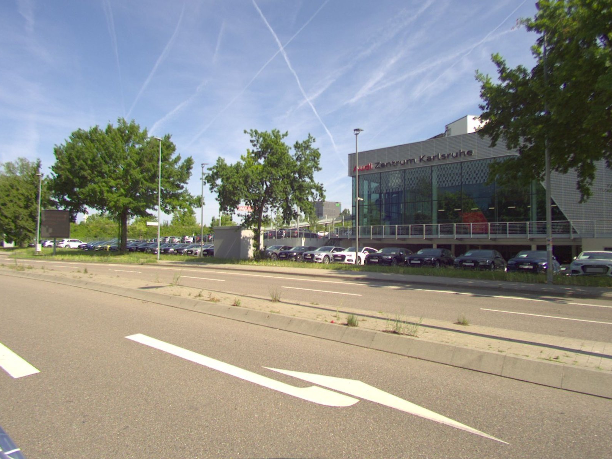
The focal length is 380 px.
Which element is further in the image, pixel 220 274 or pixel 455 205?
pixel 455 205

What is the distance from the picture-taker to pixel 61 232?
36997 mm

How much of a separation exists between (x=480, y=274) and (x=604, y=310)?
25.7 ft

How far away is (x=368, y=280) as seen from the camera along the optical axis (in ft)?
53.9

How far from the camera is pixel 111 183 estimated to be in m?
34.0

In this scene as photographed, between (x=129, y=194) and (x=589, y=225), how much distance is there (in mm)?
40539

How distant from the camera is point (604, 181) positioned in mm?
29444

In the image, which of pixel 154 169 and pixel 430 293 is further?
pixel 154 169

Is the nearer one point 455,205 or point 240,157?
point 240,157

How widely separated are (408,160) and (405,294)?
29997mm

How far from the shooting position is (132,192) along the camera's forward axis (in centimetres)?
4154

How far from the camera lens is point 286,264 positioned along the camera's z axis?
24.9 m

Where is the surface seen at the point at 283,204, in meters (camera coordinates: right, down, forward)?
(-1.44, -1.54, 24.24)

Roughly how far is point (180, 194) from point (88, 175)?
10612mm

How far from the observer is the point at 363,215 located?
6387cm

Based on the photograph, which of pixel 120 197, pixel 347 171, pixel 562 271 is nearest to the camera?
pixel 562 271

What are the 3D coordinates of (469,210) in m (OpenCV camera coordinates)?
(21.87, -2.50, 52.56)

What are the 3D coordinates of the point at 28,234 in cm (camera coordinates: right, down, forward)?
(-4102, 75, 5405)

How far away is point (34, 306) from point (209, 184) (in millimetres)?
16546

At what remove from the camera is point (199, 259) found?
3108 centimetres

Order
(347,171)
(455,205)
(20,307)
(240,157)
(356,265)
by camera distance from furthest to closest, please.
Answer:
(455,205), (347,171), (240,157), (356,265), (20,307)

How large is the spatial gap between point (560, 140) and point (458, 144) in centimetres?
2376

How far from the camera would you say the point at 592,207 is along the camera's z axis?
2986 centimetres
